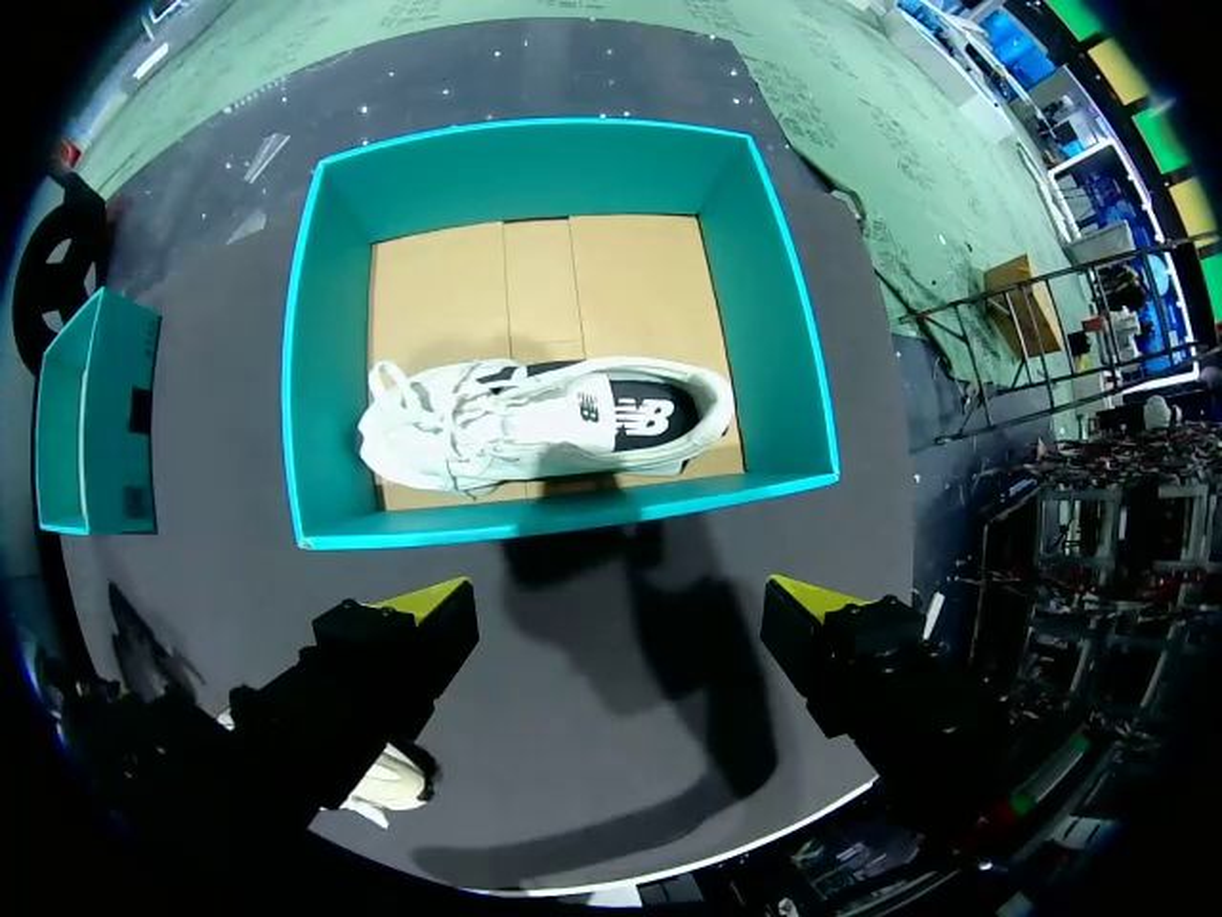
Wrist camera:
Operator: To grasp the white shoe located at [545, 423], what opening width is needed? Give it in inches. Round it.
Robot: The white shoe located at [545, 423]: about 3 in.
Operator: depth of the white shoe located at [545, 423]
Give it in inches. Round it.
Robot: 10 in from the camera.
